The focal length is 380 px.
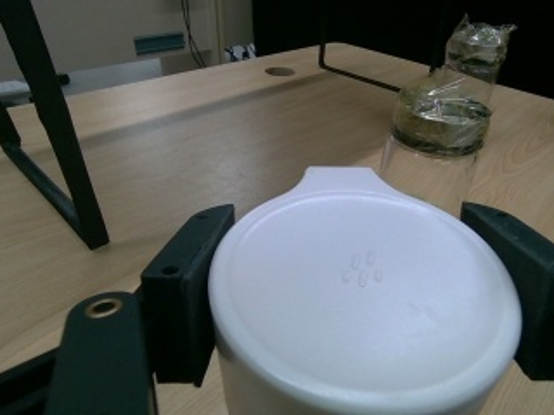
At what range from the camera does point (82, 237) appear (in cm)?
31.7

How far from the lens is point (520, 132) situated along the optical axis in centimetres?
53.3

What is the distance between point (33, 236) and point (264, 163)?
0.749 ft

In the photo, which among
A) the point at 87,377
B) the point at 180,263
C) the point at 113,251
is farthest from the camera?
the point at 113,251

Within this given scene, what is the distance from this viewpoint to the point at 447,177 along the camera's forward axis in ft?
0.95

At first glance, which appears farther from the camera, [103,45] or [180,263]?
[103,45]

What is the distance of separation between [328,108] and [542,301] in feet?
1.80

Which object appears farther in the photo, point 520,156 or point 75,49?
point 75,49

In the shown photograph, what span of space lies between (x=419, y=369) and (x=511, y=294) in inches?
1.09

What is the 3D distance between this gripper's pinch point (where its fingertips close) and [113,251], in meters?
0.25

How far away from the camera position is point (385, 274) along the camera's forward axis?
0.07 m

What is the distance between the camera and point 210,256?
0.08m

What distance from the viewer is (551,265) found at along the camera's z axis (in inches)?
2.61

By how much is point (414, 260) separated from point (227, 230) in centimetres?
4.5

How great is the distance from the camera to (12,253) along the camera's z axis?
1.012ft

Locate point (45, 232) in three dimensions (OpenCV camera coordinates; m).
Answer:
(-0.192, 0.021, 0.330)

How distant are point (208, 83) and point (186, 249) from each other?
0.63 meters

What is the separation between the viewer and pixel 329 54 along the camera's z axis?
866mm

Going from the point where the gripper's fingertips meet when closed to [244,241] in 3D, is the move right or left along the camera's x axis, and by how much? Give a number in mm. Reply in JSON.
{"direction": "left", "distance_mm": 26}

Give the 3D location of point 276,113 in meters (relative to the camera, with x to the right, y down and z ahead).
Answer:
(0.000, -0.140, 0.562)

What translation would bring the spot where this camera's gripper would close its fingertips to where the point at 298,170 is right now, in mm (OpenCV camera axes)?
(6, -49, 311)

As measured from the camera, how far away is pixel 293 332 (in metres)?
0.07

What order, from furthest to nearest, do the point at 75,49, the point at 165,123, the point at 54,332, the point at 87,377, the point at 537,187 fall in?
the point at 75,49 > the point at 165,123 > the point at 537,187 > the point at 54,332 > the point at 87,377

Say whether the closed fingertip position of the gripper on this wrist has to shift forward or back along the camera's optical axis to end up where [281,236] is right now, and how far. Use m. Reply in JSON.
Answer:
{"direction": "back", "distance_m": 0.027}

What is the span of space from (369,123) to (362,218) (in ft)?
1.58

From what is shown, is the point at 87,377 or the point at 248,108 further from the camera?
the point at 248,108

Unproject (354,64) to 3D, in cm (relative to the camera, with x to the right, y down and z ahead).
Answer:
(16.7, -30.8, 80.1)
